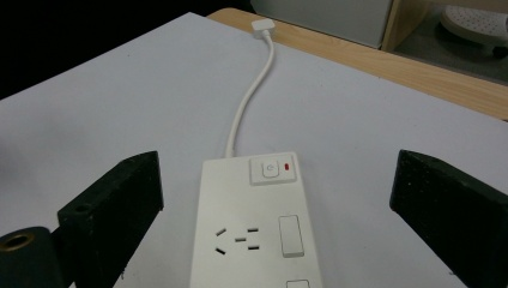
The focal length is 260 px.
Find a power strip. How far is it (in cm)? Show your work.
Location: (254, 246)
Edges: (197, 220), (309, 220)
Size in the image = 309 - 197 = 112 px
Physical size ≈ 8.4 cm
Distance = focal length × physical size / size in the image = 260 × 8.4 / 112 = 19.5 cm
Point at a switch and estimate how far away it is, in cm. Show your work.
Location: (288, 221)
Edges: (288, 216), (293, 257)
Size in the image = √((293 - 288)² + (257 - 216)²) = 41 px
Physical size ≈ 2.8 cm
Distance = focal length × physical size / size in the image = 260 × 2.8 / 41 = 17.8 cm
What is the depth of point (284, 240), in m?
0.178
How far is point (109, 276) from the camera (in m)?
0.066
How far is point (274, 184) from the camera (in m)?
0.210
